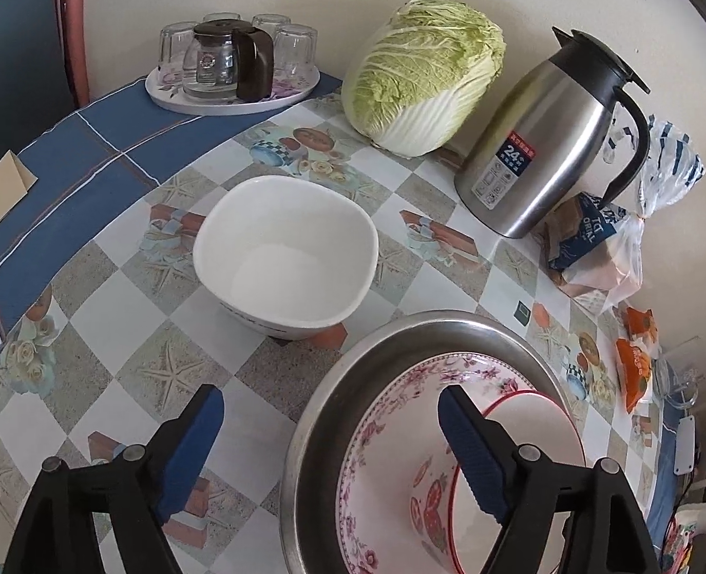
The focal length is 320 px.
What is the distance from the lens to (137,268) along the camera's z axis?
21.3cm

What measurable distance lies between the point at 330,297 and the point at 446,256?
0.134 metres

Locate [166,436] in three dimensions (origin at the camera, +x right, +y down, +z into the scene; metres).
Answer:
(-0.052, 0.042, 0.070)

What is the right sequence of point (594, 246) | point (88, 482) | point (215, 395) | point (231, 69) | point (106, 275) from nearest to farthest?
point (88, 482)
point (215, 395)
point (106, 275)
point (594, 246)
point (231, 69)

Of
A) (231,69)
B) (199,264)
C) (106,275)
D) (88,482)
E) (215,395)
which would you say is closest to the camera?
(88,482)

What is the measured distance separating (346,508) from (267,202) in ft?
0.680

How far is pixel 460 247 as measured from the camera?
1.070ft

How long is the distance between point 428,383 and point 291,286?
127mm

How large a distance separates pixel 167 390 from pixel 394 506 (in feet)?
0.541

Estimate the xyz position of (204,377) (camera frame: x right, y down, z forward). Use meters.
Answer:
(-0.101, 0.061, 0.192)

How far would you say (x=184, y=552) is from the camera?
12.6 cm

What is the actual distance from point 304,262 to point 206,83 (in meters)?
0.296

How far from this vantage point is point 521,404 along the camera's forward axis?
0.149m

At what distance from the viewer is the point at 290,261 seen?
254 mm

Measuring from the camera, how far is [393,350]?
0.182m

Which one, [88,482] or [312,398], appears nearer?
[88,482]

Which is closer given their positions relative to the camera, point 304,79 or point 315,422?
point 315,422

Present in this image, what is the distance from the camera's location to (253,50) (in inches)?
11.18

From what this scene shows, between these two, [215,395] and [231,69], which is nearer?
[215,395]

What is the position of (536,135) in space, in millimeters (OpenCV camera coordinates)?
(196, -161, 264)

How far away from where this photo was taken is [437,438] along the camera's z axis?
0.184 metres

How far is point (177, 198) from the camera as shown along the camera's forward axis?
0.841 feet

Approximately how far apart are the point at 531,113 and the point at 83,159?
0.507 meters
